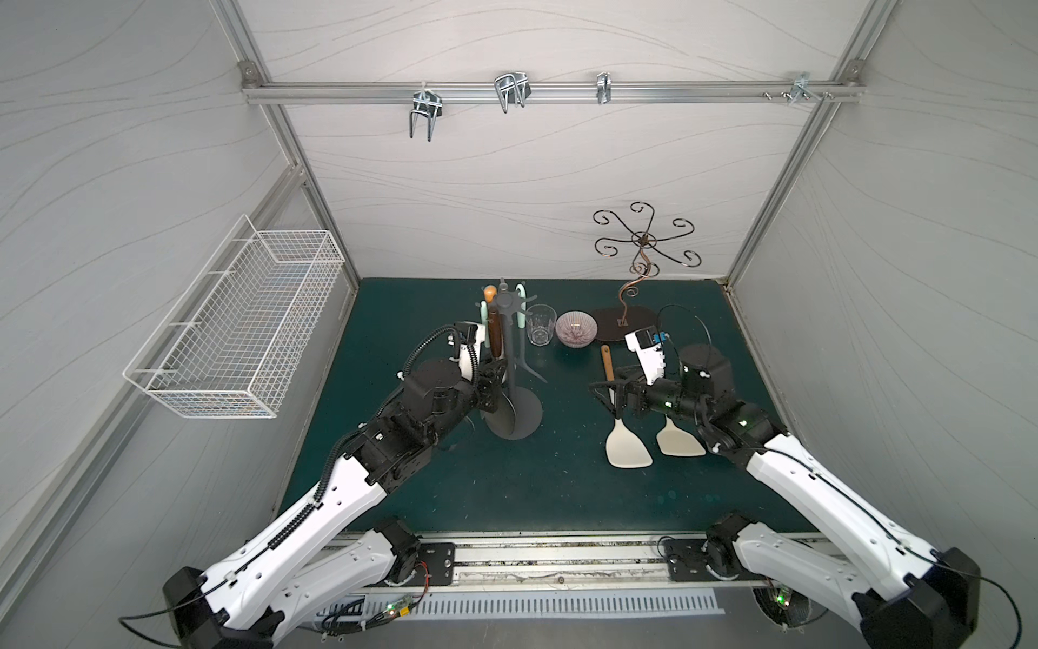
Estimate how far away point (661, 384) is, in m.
0.650
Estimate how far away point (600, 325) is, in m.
1.051
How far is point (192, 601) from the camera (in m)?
0.386
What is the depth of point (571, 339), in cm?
108.7
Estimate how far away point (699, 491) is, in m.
0.846
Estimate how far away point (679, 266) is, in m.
0.825
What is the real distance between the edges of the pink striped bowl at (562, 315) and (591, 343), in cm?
10.9
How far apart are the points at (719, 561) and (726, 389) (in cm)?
32.2
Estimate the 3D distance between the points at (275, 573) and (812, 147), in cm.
124.1
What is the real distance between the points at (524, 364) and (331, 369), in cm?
54.4
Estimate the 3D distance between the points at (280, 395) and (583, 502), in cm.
60.4
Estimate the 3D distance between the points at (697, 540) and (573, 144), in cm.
88.5
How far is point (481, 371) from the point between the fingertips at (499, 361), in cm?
8.9
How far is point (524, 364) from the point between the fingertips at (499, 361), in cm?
12.7
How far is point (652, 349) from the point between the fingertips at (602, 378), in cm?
13.0
